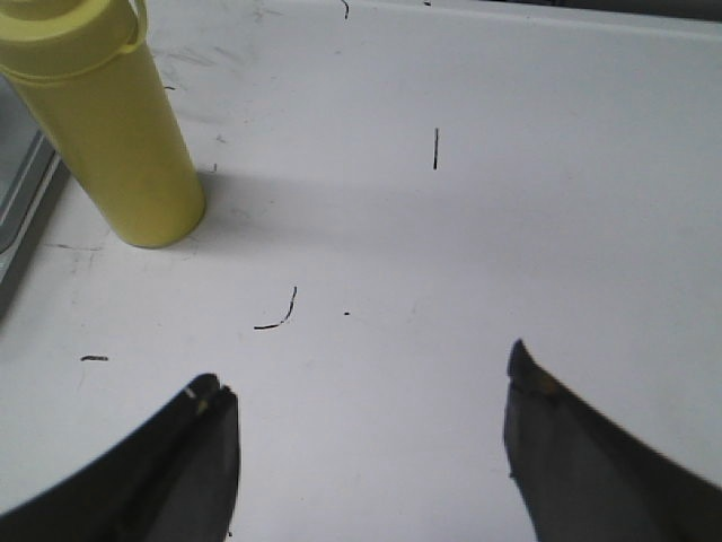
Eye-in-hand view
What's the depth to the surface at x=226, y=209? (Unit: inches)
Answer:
14.7
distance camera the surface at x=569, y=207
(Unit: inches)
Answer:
15.0
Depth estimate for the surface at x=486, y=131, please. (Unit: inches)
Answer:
16.2
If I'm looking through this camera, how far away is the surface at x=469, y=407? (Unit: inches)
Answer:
12.4
